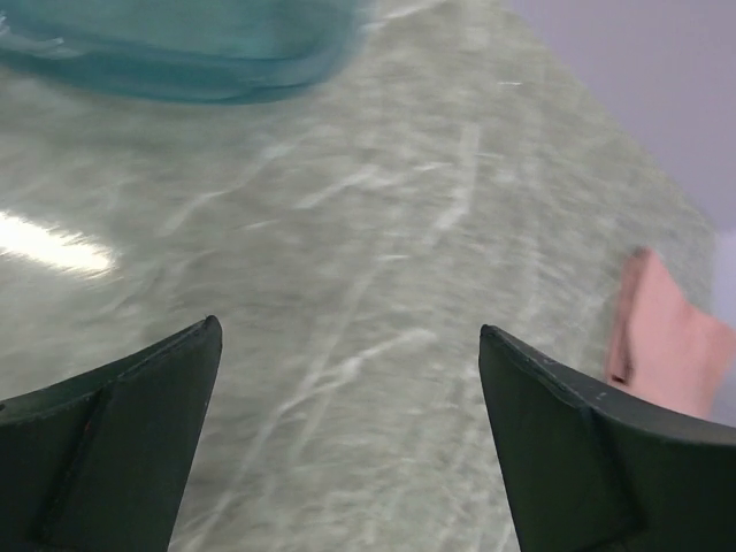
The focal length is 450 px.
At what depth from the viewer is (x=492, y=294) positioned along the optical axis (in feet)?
1.508

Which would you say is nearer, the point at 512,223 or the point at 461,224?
the point at 461,224

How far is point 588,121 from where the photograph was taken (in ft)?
1.955

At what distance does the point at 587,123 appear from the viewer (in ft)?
1.947

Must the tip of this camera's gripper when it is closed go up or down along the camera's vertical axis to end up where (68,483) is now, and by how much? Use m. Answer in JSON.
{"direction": "down", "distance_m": 0.017}

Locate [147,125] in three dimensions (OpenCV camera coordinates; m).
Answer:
(-0.140, -0.098, 0.285)

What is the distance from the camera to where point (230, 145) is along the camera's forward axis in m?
0.315

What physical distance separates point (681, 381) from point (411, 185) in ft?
1.725

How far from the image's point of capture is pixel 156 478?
10.6 centimetres

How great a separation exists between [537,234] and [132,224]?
413 millimetres

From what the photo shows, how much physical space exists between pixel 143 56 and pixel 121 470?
20.5 cm

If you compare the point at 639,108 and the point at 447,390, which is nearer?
the point at 447,390

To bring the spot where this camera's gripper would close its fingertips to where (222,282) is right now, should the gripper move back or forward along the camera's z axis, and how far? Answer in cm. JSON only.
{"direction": "forward", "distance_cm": 15.7}

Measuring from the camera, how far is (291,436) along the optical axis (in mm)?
326

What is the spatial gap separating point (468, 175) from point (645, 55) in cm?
29.8

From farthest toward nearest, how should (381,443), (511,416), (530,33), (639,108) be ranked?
(639,108) → (530,33) → (381,443) → (511,416)

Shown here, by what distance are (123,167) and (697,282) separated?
88.0cm

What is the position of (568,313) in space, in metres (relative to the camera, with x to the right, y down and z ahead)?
(0.242, 0.041, 0.537)

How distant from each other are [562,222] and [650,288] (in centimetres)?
18.5

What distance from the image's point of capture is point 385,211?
39.0 centimetres

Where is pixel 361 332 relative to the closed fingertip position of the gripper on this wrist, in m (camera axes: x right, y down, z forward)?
(0.002, 0.026, 0.218)

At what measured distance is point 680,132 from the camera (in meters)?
0.640

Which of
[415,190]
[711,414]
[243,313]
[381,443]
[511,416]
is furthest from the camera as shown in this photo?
[711,414]

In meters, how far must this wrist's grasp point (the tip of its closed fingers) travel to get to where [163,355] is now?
0.059

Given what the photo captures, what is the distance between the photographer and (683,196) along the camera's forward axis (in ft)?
2.493

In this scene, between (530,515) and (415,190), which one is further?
(415,190)

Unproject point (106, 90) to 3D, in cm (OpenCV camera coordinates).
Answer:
(-14.9, -10.8, 25.5)
